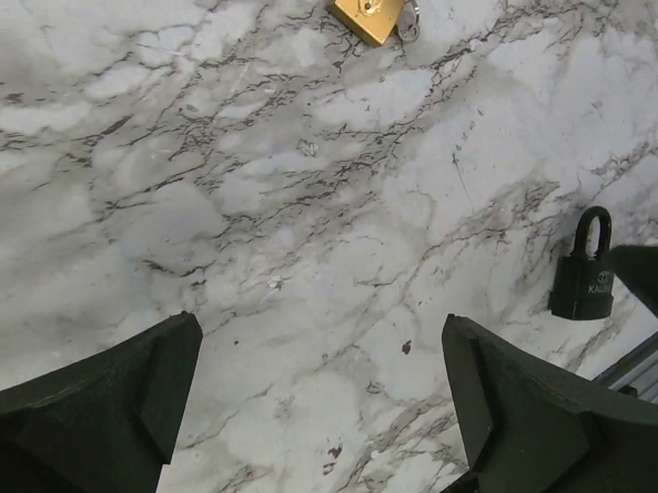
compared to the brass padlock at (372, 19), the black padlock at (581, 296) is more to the right in this shot.
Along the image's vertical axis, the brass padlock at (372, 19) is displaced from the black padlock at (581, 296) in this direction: up.
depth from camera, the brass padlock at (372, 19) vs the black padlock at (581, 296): closer
